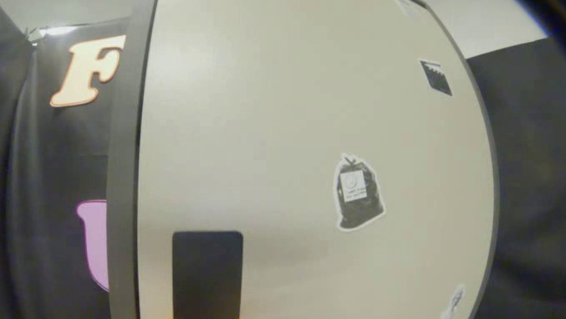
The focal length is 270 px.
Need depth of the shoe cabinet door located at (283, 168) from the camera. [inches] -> 6.5
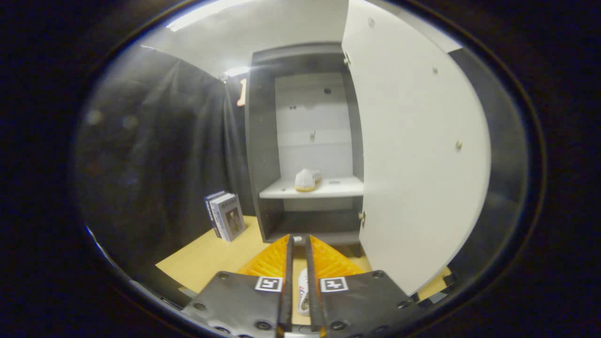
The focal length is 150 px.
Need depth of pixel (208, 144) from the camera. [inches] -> 35.9
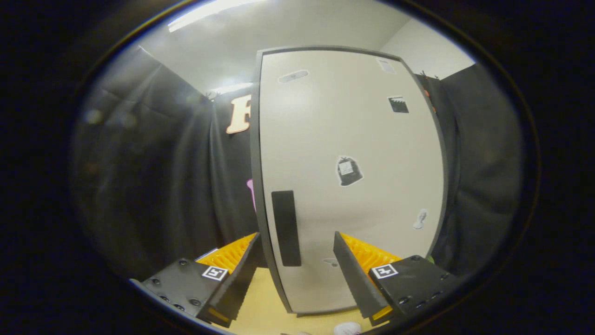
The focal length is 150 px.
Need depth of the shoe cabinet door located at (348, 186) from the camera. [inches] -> 9.1
